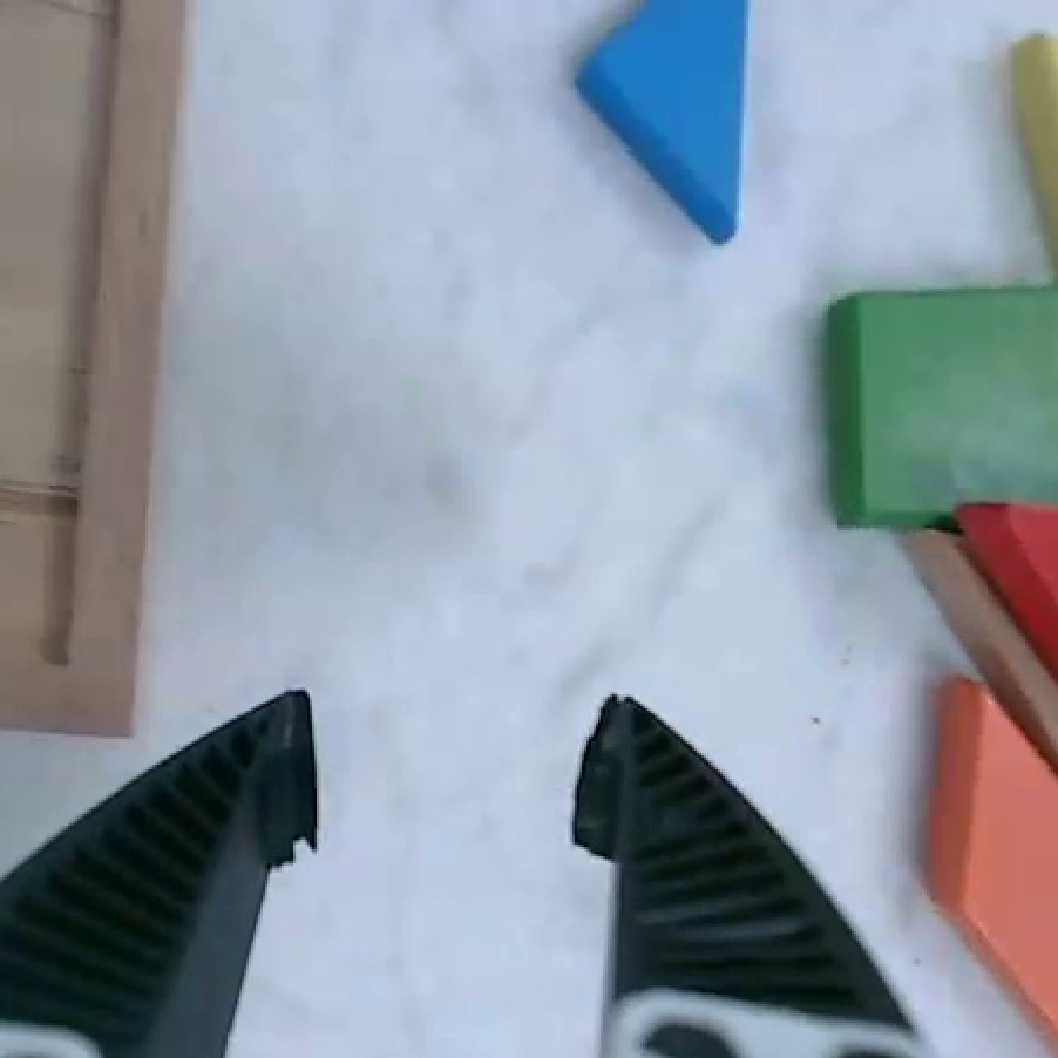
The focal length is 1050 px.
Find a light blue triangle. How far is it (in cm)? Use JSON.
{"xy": [676, 106], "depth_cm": 15.5}
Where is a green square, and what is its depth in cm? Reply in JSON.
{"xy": [953, 399], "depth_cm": 15.8}
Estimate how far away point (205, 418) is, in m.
0.16
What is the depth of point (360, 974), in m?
0.17
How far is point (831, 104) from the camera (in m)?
0.17
